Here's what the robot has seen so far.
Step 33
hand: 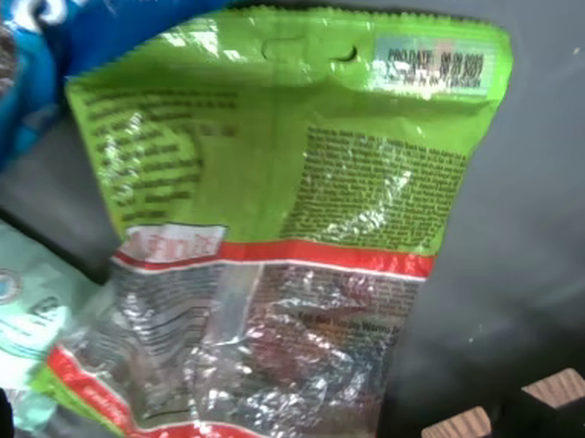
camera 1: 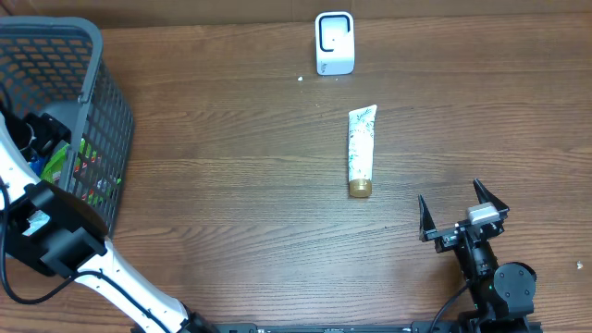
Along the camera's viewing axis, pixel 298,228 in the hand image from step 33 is 0.16 metres out.
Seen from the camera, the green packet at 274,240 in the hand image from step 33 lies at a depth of 0.16 metres.
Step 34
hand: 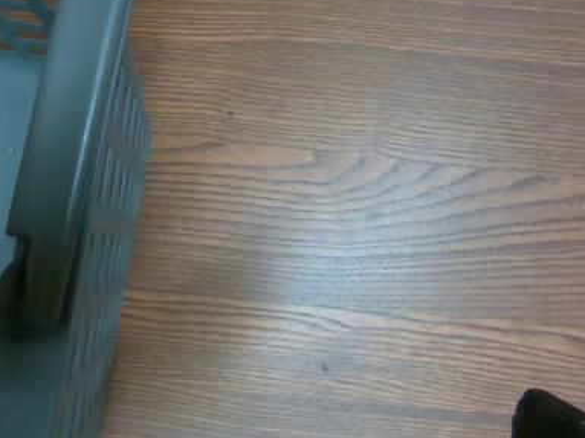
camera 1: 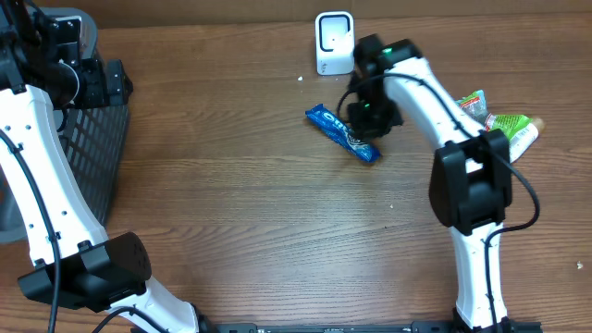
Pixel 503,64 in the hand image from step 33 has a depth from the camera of 0.17 metres.
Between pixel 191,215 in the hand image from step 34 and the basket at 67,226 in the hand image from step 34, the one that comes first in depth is the basket at 67,226 in the hand image from step 34.
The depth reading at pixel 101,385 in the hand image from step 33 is 0.17 metres.
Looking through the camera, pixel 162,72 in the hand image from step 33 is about 0.16 metres away.
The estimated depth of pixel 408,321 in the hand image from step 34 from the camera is 0.40 metres.
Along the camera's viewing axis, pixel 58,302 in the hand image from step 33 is 0.17 metres out.
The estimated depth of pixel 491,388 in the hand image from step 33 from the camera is 0.21 metres.
